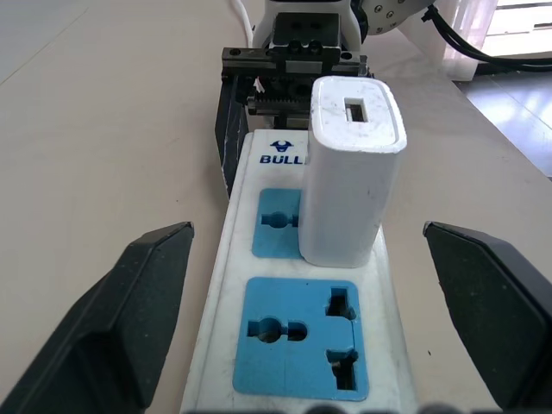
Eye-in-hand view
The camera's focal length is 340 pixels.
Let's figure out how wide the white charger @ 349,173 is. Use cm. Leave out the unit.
2.3
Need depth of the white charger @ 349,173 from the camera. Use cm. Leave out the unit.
8.5
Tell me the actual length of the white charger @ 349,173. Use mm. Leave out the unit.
60
